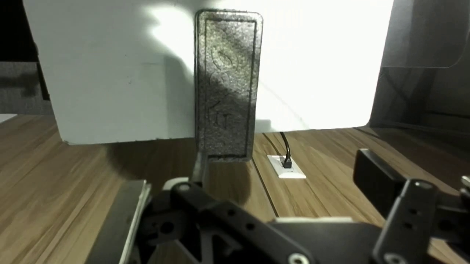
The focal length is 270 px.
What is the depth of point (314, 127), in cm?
26.5
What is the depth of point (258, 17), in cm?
21.7
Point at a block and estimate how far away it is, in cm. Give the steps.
Position in the image: (227, 84)
Opposite edges: (195, 84), (257, 88)
Span in the image = sqrt((257 - 195)^2 + (88 - 84)^2) = 62 px
Physical span: about 5.2 cm
Depth = focal length * physical span / span in the image = 270 * 5.2 / 62 = 22.6 cm
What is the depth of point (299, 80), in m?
0.249
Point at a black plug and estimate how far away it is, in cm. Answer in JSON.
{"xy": [286, 163], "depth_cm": 82.8}
